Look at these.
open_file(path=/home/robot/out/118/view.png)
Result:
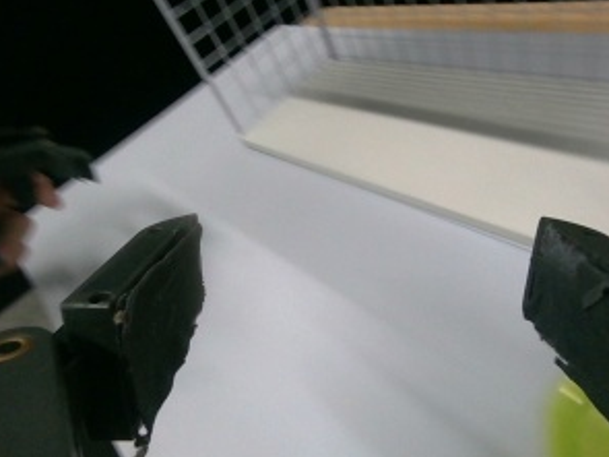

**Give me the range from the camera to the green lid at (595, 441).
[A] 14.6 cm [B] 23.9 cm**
A

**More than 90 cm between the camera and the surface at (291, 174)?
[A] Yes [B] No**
B

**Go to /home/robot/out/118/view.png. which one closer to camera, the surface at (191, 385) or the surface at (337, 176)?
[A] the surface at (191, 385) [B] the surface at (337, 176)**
A

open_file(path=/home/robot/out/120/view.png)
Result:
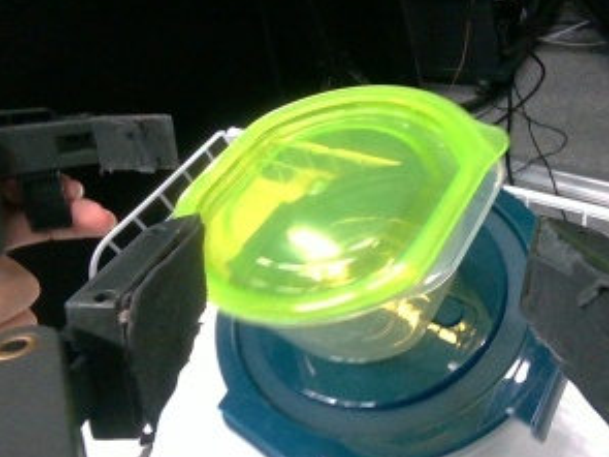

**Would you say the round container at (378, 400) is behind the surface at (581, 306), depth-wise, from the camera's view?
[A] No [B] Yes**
B

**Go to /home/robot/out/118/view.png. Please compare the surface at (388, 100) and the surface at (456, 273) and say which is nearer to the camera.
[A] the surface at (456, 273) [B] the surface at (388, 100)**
A

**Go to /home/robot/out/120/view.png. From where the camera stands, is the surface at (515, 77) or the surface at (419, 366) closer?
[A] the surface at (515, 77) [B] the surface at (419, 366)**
B

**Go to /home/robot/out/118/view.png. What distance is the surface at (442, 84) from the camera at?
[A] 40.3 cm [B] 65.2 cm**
A

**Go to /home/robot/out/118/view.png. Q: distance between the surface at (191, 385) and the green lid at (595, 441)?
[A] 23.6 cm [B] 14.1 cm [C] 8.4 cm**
A

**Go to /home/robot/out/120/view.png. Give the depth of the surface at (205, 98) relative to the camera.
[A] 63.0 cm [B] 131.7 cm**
B

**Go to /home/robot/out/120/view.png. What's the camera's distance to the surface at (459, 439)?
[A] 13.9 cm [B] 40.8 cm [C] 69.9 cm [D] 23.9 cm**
A

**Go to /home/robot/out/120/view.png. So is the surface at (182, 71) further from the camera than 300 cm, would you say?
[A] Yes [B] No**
B

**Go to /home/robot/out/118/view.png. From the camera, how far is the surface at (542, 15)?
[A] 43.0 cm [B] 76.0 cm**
A

